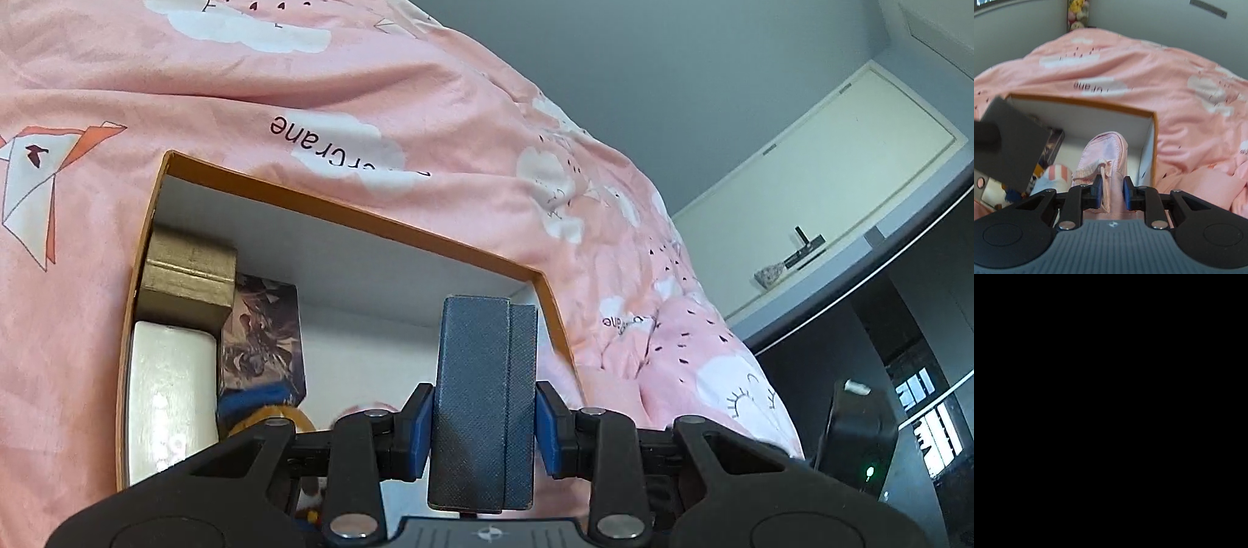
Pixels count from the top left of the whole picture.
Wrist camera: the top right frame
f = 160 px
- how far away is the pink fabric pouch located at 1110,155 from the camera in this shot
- Around 150 millimetres.
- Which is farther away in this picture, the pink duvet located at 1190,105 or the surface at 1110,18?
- The surface at 1110,18.
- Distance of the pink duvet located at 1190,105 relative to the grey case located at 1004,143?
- Around 411 millimetres.
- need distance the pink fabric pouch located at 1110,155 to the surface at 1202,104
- Around 399 millimetres.
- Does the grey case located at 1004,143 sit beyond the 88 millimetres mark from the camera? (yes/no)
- Yes.
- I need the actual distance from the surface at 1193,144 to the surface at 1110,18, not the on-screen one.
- Around 1970 millimetres.
